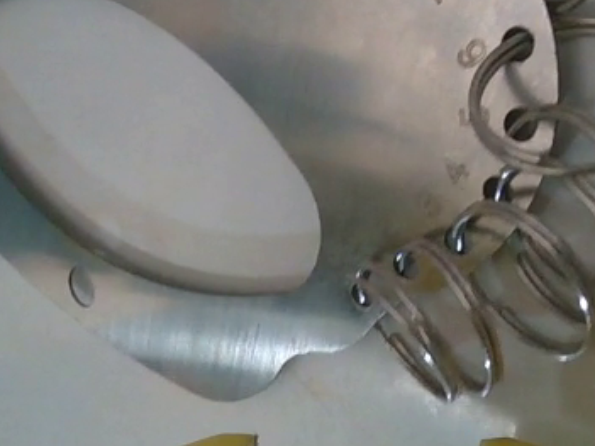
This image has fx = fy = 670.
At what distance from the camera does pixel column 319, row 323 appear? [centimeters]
The camera is 11.3 centimeters from pixel column 319, row 323.

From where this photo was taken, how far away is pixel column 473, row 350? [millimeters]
About 95 millimeters.

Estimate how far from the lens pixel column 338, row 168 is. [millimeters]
Approximately 104 millimeters.

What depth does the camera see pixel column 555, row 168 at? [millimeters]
Close to 81 millimeters.

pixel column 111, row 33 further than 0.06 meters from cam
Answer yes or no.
yes

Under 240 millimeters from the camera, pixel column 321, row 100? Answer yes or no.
yes

